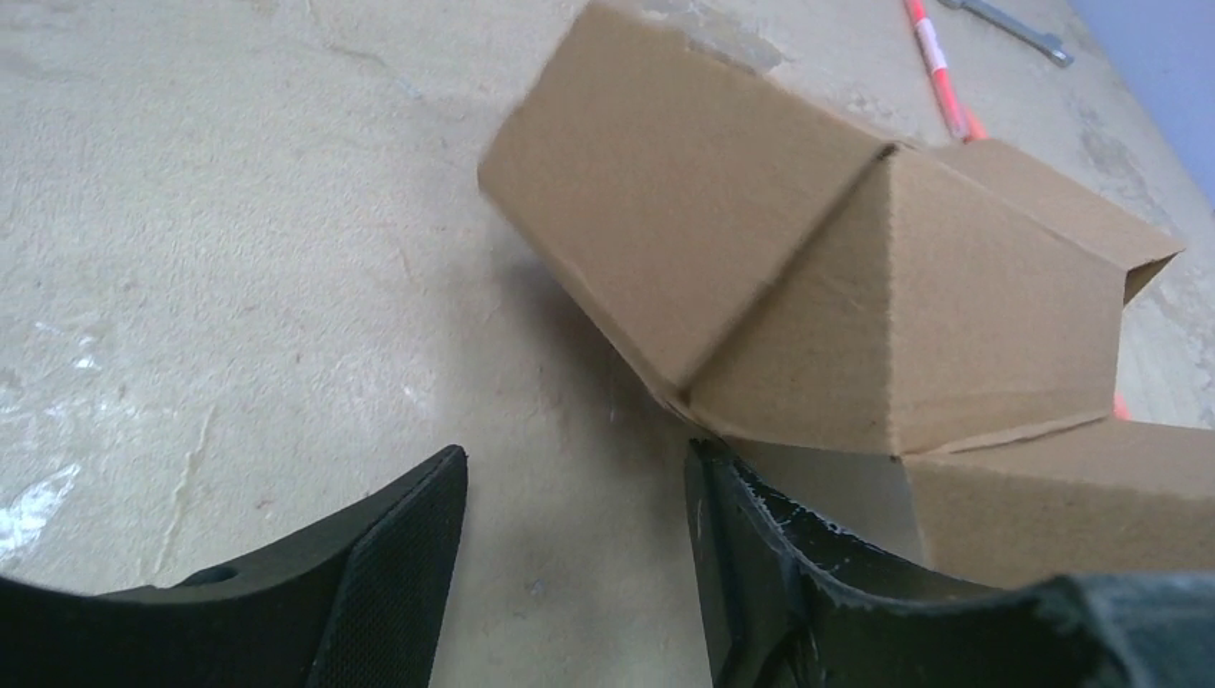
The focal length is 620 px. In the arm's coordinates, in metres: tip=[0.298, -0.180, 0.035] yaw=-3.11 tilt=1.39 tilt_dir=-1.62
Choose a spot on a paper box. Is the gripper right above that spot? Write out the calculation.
Paper box: at (854, 290)
Where the gripper would land: (583, 450)
Gap right in the image ≈ 0.017 m
Gap up in the image ≈ 0.003 m
Image right, in the arm's axes = (cos(yaw), sin(yaw)) = (cos(-3.11), sin(-3.11)) = (-1.000, -0.032)
Image up, in the arm's axes = (-sin(yaw), cos(yaw)) = (0.032, -1.000)
Move = gap right × image right + gap up × image up = 0.017 × (-1.000, -0.032) + 0.003 × (0.032, -1.000) = (-0.017, -0.004) m
Goal = tip + move = (0.298, -0.180) + (-0.017, -0.004) = (0.281, -0.184) m
Length of the move = √((-0.017)² + (-0.004)²) = 0.017 m
Lined up (within 0.02 m)? 0.017 < 0.02, so yes
